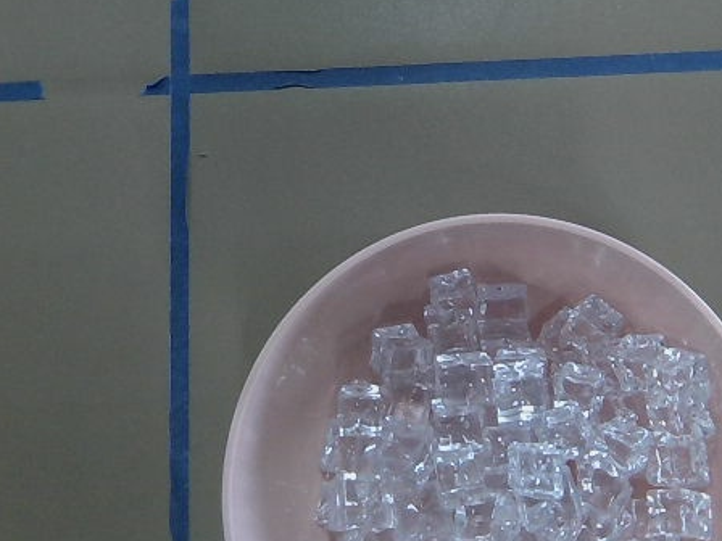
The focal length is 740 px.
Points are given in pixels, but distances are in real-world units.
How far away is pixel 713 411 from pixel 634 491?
0.05 m

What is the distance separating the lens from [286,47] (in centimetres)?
38.9

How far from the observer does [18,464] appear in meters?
0.39

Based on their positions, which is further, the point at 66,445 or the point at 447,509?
the point at 66,445

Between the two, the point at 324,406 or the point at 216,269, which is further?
the point at 216,269

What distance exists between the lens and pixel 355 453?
0.33 meters

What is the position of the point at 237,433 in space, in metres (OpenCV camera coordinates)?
(-0.045, 0.060, 0.278)

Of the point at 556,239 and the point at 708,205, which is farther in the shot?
the point at 708,205

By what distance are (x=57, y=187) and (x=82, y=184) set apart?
0.01 m

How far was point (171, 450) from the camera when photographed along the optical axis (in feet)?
1.25

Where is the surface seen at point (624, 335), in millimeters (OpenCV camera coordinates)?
(116, 29, 324)

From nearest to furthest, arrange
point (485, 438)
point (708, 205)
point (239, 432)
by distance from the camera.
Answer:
point (239, 432) → point (485, 438) → point (708, 205)

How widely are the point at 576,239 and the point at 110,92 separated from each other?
255 millimetres

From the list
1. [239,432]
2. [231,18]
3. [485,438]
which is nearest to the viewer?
[239,432]

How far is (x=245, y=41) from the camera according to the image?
0.39 metres

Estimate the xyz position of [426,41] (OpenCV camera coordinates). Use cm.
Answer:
(3.4, -11.9, 38.3)

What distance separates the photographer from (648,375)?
0.30 metres

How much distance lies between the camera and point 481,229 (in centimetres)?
28.4

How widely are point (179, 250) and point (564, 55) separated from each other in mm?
222

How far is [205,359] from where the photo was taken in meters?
0.38

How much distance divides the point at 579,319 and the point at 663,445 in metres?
0.06

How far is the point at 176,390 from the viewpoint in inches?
15.05

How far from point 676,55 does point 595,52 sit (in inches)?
1.62
